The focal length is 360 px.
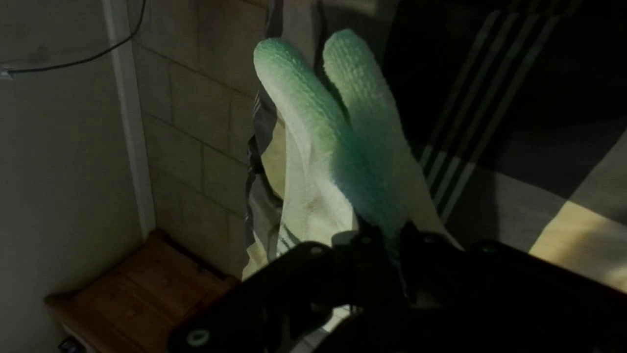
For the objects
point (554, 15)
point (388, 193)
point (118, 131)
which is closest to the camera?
point (388, 193)

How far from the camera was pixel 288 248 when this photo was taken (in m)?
0.437

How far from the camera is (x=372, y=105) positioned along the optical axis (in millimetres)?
158

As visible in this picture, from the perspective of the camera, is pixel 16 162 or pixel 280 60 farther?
pixel 16 162

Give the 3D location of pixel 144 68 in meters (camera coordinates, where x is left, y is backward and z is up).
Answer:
(0.743, -1.556, 0.480)

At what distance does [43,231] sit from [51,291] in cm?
38.0

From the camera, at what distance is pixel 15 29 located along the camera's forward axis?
1.103 meters

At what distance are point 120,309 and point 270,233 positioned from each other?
1.744 m

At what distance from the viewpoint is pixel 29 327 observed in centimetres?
172.2

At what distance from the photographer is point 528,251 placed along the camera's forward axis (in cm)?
25.1

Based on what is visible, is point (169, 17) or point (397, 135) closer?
point (397, 135)

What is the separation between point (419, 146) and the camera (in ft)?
0.913

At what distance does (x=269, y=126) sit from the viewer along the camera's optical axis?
1.515 feet

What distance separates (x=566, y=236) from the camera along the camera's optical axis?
229mm

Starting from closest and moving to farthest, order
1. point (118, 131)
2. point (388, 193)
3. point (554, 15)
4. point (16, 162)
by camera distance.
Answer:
point (388, 193) → point (554, 15) → point (16, 162) → point (118, 131)

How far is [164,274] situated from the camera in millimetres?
2057

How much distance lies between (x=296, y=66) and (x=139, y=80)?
5.561 ft

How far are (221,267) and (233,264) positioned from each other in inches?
5.24

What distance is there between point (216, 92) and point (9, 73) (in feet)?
2.120

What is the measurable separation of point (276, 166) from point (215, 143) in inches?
47.20

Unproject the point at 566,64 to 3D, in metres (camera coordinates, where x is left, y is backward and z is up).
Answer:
(-0.153, -0.219, 0.070)

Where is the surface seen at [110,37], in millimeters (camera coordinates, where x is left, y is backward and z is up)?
(810, -1421, 559)

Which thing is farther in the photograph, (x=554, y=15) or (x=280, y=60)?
(x=554, y=15)
